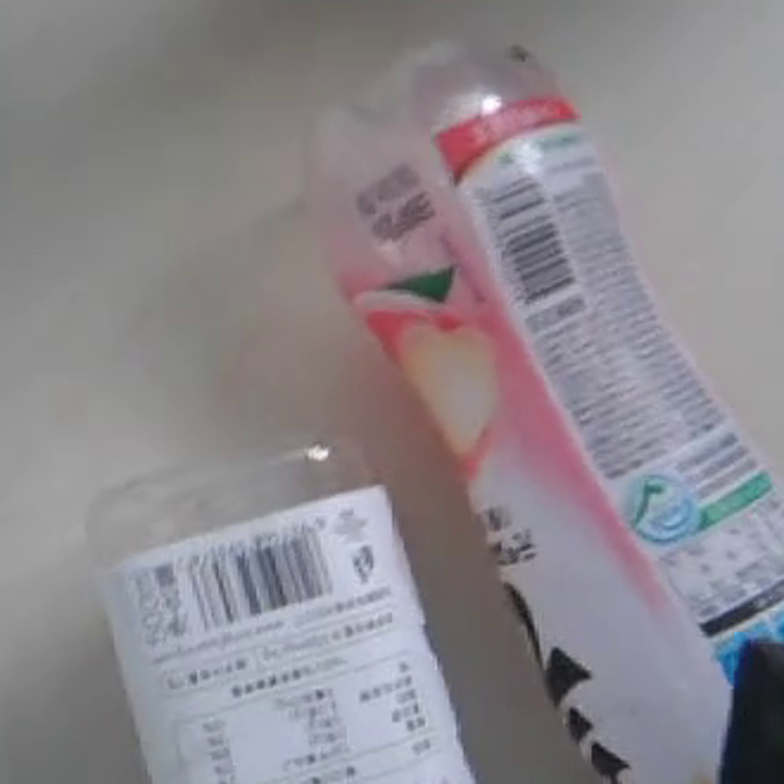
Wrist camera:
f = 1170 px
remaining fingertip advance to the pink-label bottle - 11 cm
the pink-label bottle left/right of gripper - right
